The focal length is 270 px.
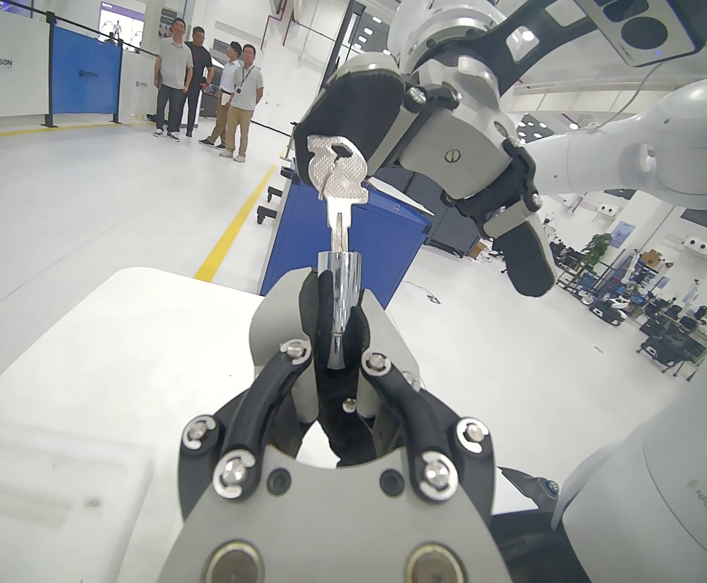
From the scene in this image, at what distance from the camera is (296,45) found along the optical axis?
532.8 centimetres

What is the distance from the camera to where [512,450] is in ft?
4.536

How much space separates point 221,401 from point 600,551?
549 millimetres

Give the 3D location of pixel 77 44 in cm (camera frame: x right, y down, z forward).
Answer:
(-293.3, -282.4, 251.7)

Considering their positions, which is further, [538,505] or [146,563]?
[538,505]

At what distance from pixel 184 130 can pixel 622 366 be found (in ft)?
24.156

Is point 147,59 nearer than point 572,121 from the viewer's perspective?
Yes

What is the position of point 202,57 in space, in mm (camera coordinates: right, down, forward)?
(-2002, -3514, 3644)

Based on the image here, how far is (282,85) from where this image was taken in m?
5.602

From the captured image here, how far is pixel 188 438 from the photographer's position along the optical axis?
0.065m

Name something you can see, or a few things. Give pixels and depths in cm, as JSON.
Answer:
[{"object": "lock", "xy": [337, 275], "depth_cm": 11.2}, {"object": "key", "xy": [337, 176], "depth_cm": 12.1}]

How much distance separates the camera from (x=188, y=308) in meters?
0.487

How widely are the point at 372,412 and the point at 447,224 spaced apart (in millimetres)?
4738

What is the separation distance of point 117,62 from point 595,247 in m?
8.789

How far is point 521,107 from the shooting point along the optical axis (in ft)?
18.468

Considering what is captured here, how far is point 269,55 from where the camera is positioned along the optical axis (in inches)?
210.65

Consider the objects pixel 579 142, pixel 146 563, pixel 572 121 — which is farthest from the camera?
pixel 572 121

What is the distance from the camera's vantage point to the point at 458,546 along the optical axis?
0.048 meters
